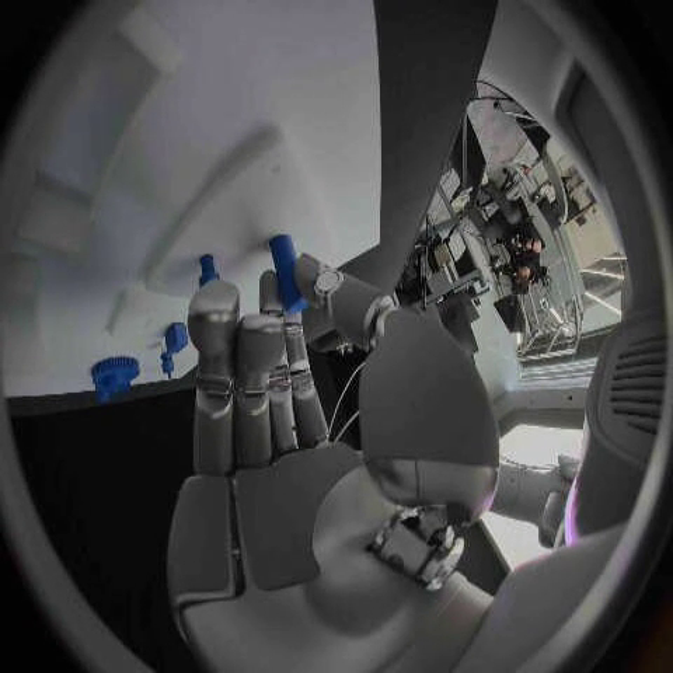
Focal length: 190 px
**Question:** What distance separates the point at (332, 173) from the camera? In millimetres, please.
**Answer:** 99 mm.

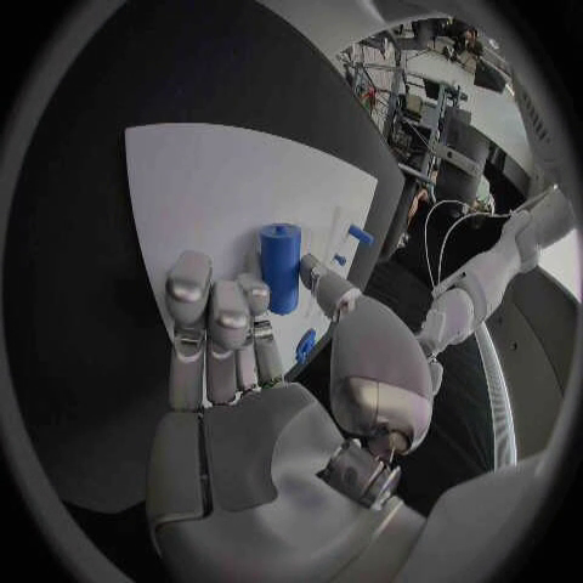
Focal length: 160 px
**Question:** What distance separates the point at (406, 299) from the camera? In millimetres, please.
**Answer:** 1799 mm.

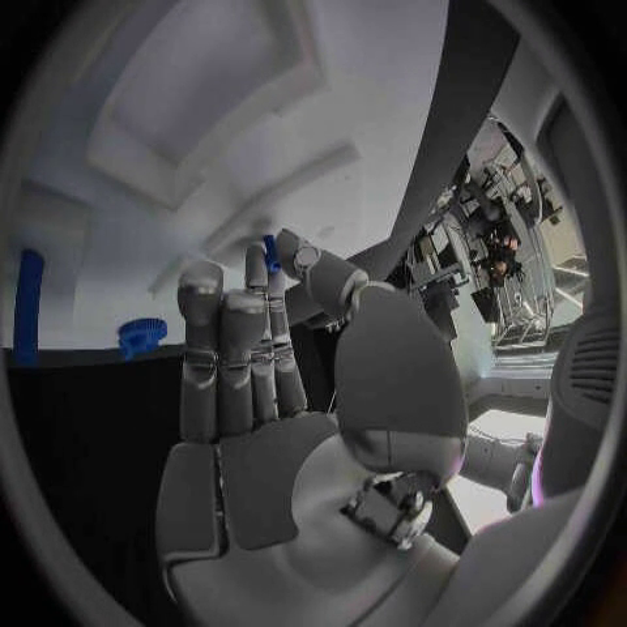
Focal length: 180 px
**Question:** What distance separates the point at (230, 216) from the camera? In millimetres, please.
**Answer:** 95 mm.

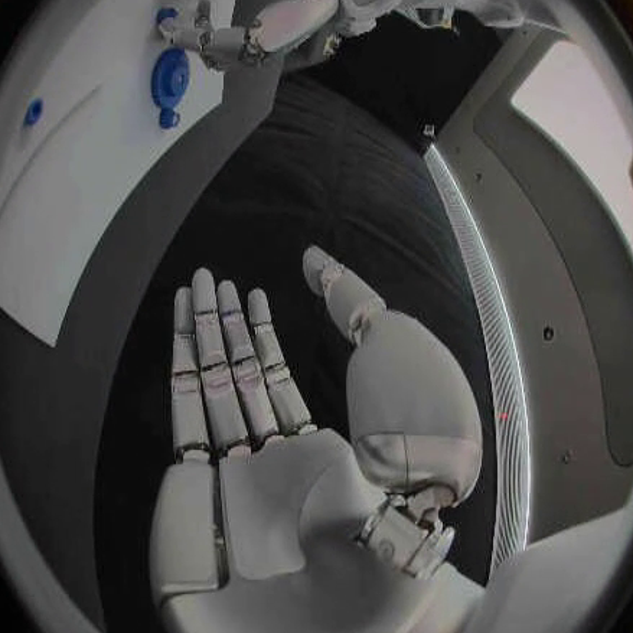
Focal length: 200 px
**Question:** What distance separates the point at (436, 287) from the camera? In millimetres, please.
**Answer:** 1198 mm.

